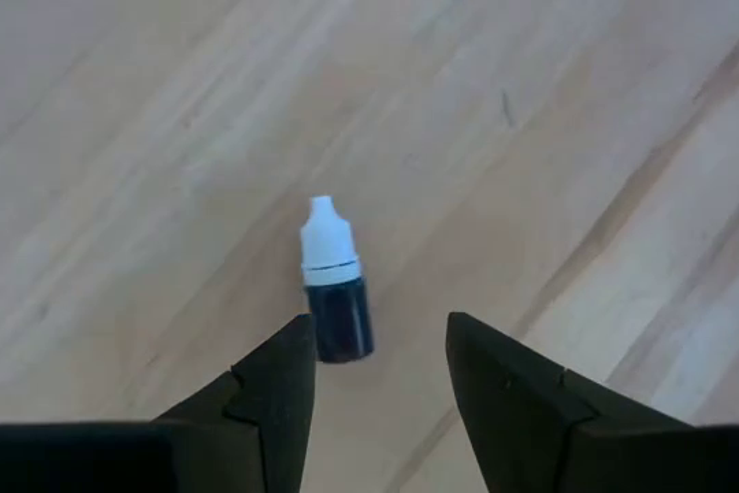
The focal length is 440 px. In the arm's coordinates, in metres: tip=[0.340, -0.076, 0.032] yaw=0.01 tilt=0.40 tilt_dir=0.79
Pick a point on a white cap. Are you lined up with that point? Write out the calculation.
White cap: at (329, 243)
Spot straight below the gripper: (353, 312)
Offset right in the image ≈ -0.007 m
Offset up in the image ≈ 0.020 m
Image right, in the arm's axes = (cos(yaw), sin(yaw)) = (cos(0.01), sin(0.01)) = (1.000, 0.010)
Image up, in the arm's axes = (-sin(yaw), cos(yaw)) = (-0.010, 1.000)
Move = offset right · image right + offset up · image up = -0.007 · (1.000, 0.010) + 0.020 · (-0.010, 1.000) = (-0.007, 0.020) m
New position = tip + move = (0.340, -0.076) + (-0.007, 0.020) = (0.333, -0.056) m
Distance to move = √((-0.007)² + 0.020²) = 0.021 m
Lined up (within 0.02 m)? 0.021 ≥ 0.02, so no
